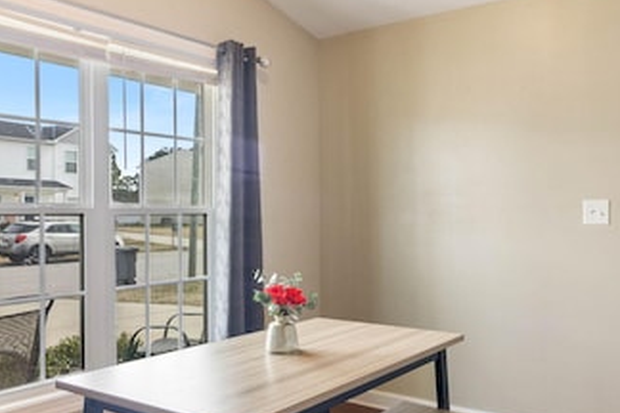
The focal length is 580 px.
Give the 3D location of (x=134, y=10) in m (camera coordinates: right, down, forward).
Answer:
(-0.81, -0.92, 3.05)

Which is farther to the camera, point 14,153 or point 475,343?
point 475,343

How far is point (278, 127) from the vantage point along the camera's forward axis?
3777 mm

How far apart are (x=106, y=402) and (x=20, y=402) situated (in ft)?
3.92

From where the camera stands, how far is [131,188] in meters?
3.10

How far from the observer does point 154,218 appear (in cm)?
319

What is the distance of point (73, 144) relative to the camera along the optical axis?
291cm

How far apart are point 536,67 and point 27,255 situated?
2.64 metres

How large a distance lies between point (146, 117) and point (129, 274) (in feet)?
2.63

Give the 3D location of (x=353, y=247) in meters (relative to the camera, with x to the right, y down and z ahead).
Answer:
(0.30, 0.28, 3.87)

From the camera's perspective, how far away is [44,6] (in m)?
2.71

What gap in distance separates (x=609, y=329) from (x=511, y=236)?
2.35ft

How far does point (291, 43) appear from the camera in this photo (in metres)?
3.91

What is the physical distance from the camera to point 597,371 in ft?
9.14

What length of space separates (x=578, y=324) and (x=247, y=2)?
8.56 feet

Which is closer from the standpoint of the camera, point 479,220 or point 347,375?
point 347,375

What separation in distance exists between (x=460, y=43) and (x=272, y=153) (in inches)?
51.2

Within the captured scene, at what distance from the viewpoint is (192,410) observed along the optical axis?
1.48m

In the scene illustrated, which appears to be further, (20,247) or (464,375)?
(464,375)

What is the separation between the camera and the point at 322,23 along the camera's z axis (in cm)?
390

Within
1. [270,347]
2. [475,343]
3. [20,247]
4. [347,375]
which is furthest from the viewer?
[475,343]

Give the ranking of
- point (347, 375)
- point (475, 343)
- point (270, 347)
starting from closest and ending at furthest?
1. point (347, 375)
2. point (270, 347)
3. point (475, 343)

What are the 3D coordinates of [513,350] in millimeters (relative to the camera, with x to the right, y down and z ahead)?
(1144, 810, 3093)
